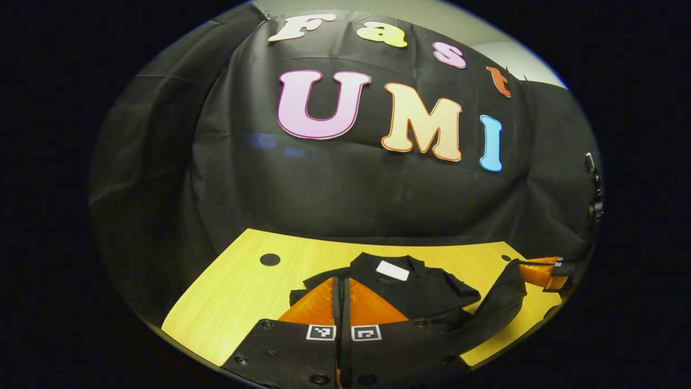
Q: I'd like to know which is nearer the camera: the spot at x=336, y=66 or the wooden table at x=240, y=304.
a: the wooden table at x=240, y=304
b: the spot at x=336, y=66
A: a
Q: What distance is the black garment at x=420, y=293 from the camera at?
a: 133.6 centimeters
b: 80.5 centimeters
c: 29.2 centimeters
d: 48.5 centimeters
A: c
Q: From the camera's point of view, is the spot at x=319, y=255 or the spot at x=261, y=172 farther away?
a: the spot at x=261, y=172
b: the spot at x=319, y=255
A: a
